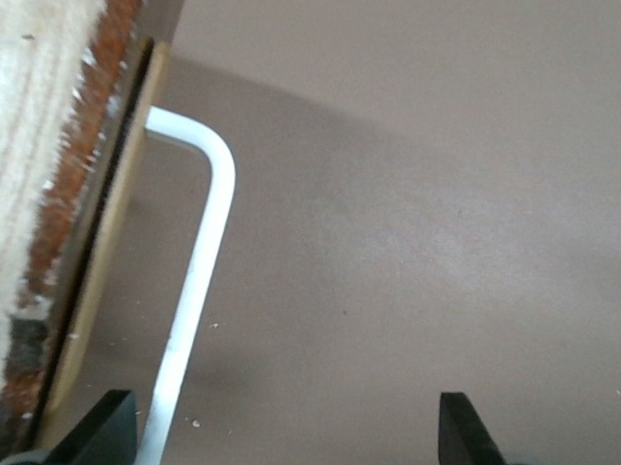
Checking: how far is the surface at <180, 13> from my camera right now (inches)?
11.8 inches
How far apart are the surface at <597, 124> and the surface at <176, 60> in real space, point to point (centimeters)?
27.6 centimeters
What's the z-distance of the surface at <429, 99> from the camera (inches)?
12.7 inches
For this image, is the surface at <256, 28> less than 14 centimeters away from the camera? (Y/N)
N
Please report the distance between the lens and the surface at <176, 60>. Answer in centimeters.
29.9 centimeters
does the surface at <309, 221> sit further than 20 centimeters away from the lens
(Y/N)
Y
